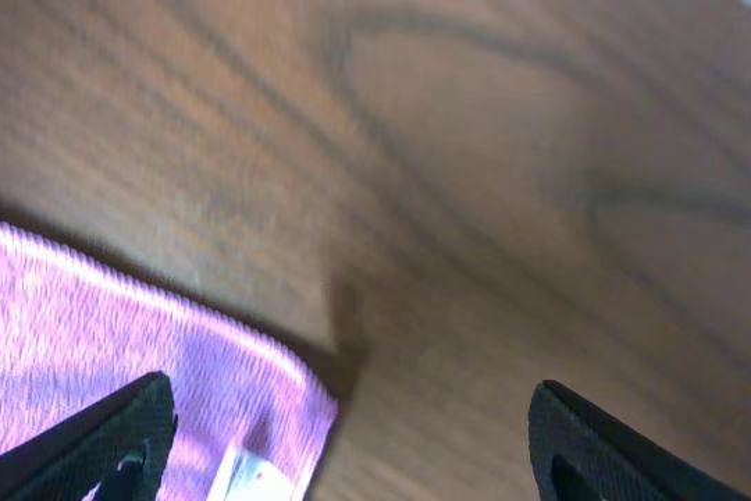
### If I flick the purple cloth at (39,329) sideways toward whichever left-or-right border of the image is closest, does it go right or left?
left

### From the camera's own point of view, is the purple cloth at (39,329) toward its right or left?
left

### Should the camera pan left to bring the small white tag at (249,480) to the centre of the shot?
yes

